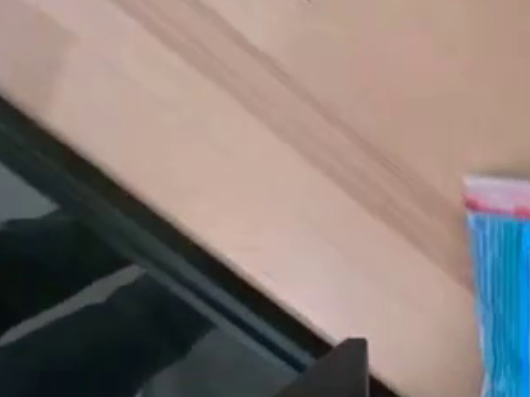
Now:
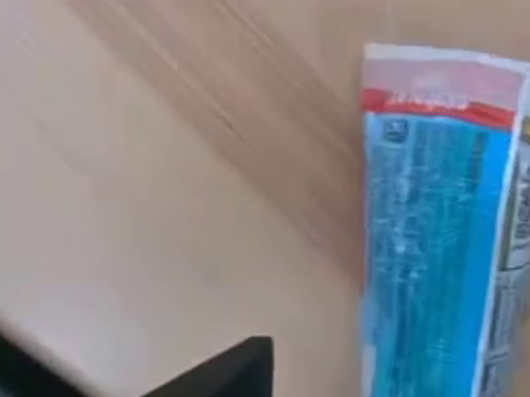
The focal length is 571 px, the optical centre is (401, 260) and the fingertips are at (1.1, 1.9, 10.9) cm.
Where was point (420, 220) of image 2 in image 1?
[497, 264]
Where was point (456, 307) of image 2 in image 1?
[518, 307]
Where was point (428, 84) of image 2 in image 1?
[494, 196]
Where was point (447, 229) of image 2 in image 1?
[509, 268]
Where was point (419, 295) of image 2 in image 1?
[500, 301]
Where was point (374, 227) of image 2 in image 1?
[476, 268]
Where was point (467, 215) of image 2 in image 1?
[517, 261]
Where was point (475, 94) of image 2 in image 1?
[517, 201]
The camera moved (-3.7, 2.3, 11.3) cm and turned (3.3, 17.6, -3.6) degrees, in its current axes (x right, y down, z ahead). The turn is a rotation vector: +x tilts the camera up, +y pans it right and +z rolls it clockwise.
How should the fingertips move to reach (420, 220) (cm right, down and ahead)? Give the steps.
Match in image 1: (497, 264)
Lens distortion: small
Without the rotation = (497, 264) rotated by (-3.3, -17.6, 3.6) degrees = (319, 298)
Shift in x = 319 - 420 = -101 px
Pixels from centre = 319 - 401 = -82 px
Depth = (focal length · move right - pixels from centre · move ahead) / shift = (571 · (-3.7) - (-82) · 11.3) / (-101) = (-2112.7 - (-926.6)) / (-101) = -1186.1 / (-101) = 11.7 cm
Right of the camera = (x - centre x) · depth / focal length = (420 - 401) · 11.7 / 571 = 0.4 cm
Down from the camera = (y - centre y) · depth / focal length = (220 - 260) · 11.7 / 571 = -0.8 cm
From the fingertips = (right, down, depth) - fingertips = (0.4, -0.8, 11.7) - (1.1, 1.9, 10.9) = (-0.7, -2.7, 0.8) cm
Between the fingers? no
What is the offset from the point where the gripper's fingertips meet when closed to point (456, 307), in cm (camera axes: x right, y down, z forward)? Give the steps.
Match in image 1: (518, 307)
Lens distortion: small
Without the rotation = (518, 307) rotated by (-3.3, -17.6, 3.6) degrees = (337, 341)
Shift in x = 337 - 456 = -119 px
Pixels from centre = 337 - 401 = -64 px
Depth = (focal length · move right - pixels from centre · move ahead) / shift = (571 · (-3.7) - (-64) · 11.3) / (-119) = (-2112.7 - (-723.2)) / (-119) = -1389.5 / (-119) = 11.7 cm
Right of the camera = (x - centre x) · depth / focal length = (456 - 401) · 11.7 / 571 = 1.1 cm
Down from the camera = (y - centre y) · depth / focal length = (307 - 260) · 11.7 / 571 = 1.0 cm
From the fingertips = (right, down, depth) - fingertips = (1.1, 1.0, 11.7) - (1.1, 1.9, 10.9) = (0.0, -0.9, 0.8) cm
Between the fingers? maybe
